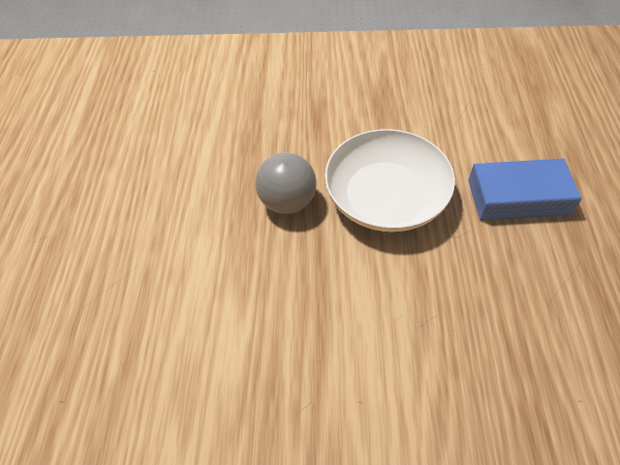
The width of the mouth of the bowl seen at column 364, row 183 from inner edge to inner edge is 8.1 centimetres.
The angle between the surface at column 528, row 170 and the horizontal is 0°.
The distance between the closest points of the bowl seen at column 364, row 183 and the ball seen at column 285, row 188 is 0.6 centimetres.
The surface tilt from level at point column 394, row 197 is 0°.
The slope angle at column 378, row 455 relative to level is 0°.
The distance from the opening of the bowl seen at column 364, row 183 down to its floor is 1.8 centimetres.
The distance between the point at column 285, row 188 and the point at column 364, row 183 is 6.5 centimetres.
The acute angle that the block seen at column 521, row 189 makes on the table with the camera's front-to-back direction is 90°.
